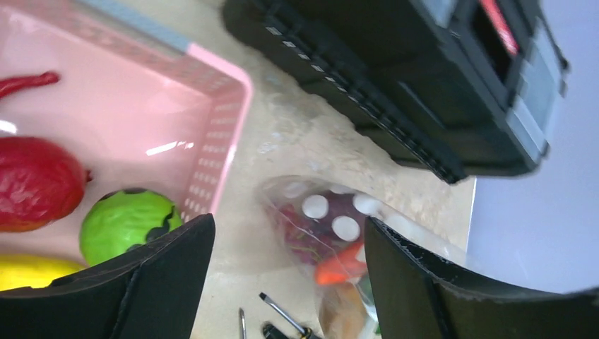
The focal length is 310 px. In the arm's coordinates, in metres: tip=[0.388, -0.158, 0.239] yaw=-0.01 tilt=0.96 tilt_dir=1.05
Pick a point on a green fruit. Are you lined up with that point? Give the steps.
Green fruit: at (131, 217)
Where the gripper would land, going straight down: (177, 185)
Offset right in the image ≈ -0.052 m
Offset up in the image ≈ -0.018 m
Image right, in the arm's axes = (cos(yaw), sin(yaw)) = (cos(-0.01), sin(-0.01)) = (1.000, -0.010)
Image up, in the arm's axes = (-sin(yaw), cos(yaw)) = (0.010, 1.000)
Move = offset right * image right + offset up * image up = -0.052 * (1.000, -0.010) + (-0.018) * (0.010, 1.000) = (-0.052, -0.017) m
New position = tip + move = (0.388, -0.158) + (-0.052, -0.017) = (0.336, -0.175) m
Length of the move = sqrt((-0.052)^2 + (-0.017)^2) = 0.055 m
Lined up (within 0.02 m)? 0.055 >= 0.02, so no
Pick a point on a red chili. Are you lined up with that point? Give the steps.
Red chili: at (15, 84)
Where the gripper would land, going straight down: (177, 185)
Offset right in the image ≈ -0.125 m
Offset up in the image ≈ 0.087 m
Image right, in the arm's axes = (cos(yaw), sin(yaw)) = (cos(-0.01), sin(-0.01)) = (1.000, -0.010)
Image up, in the arm's axes = (-sin(yaw), cos(yaw)) = (0.010, 1.000)
Move = offset right * image right + offset up * image up = -0.125 * (1.000, -0.010) + 0.087 * (0.010, 1.000) = (-0.124, 0.088) m
New position = tip + move = (0.388, -0.158) + (-0.124, 0.088) = (0.264, -0.070) m
Length of the move = sqrt((-0.124)^2 + 0.088^2) = 0.152 m
Lined up (within 0.02 m)? 0.152 >= 0.02, so no
